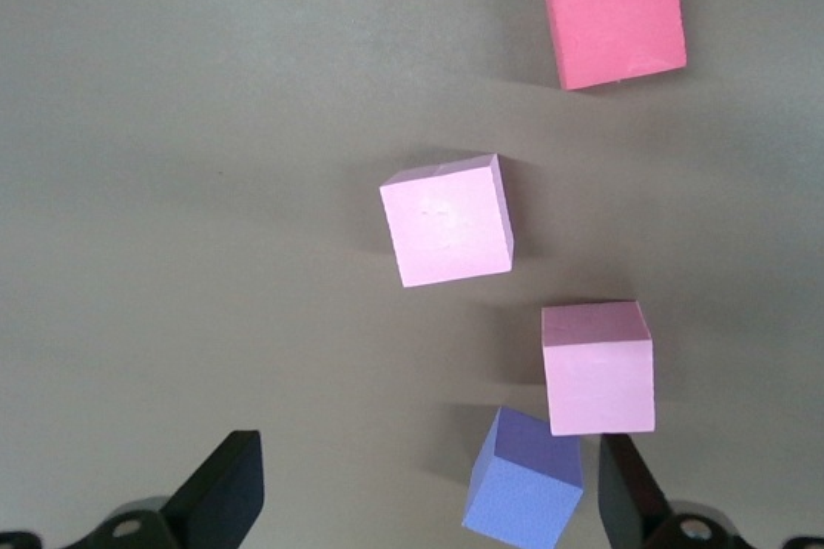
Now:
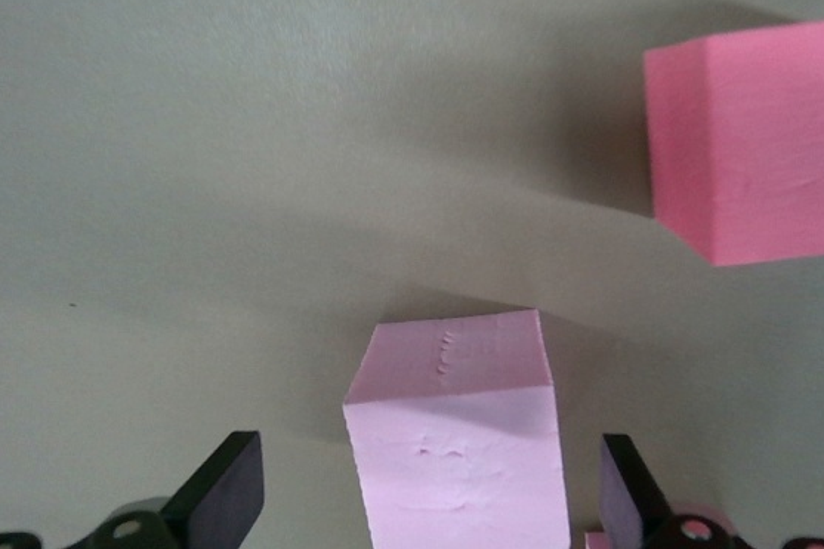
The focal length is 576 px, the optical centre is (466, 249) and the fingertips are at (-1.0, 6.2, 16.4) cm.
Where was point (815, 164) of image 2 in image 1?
[612, 29]
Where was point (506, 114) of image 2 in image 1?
[470, 33]
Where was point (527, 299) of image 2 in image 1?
[490, 146]
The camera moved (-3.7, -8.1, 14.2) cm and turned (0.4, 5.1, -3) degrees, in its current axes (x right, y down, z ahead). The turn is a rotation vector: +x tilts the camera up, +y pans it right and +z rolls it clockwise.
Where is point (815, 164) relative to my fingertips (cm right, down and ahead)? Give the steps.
Match in image 1: (612, 29)
Lens distortion: small
With the camera's turn undone = (612, 29) rotated by (-0.4, -5.1, 3) degrees = (569, 44)
Shift in x = 569 − 815 = -246 px
Pixels from centre = 569 − 466 = 103 px
Depth = (focal length × move right − pixels from centre × move ahead) / shift = (576 × (-3.7) − 103 × 14.2) / (-246) = (-2131.2 − 1462.6) / (-246) = -3593.8 / (-246) = 14.6 cm
Right of the camera ≈ 9.0 cm
Down from the camera ≈ -2.2 cm
Offset = (right, down, depth) − fingertips = (9.0, -2.2, 14.6) − (-1.0, 6.2, 16.4) = (10.0, -8.4, -1.8) cm
Is that point where the fingertips would close? no
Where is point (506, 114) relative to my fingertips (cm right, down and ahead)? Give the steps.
Match in image 1: (470, 33)
Lens distortion: small
With the camera's turn undone = (470, 33) rotated by (-0.4, -5.1, 3) degrees = (430, 36)
Shift in y = 36 − 114 = -78 px
Pixels from centre = 36 − 249 = -213 px
Depth = (focal length × move down − pixels from centre × move ahead) / shift = (576 × (-8.1) − (-213) × 14.2) / (-78) = (-4665.6 − (-3024.6)) / (-78) = -1641 / (-78) = 21.0 cm
Right of the camera = (x − centre x) × depth / focal length = (506 − 466) × 21.0 / 576 = 1.5 cm
Down from the camera = (y − centre y) × depth / focal length = (114 − 249) × 21.0 / 576 = -4.9 cm
Offset = (right, down, depth) − fingertips = (1.5, -4.9, 21.0) − (-1.0, 6.2, 16.4) = (2.5, -11.1, 4.6) cm
Is that point where the fingertips would close? no
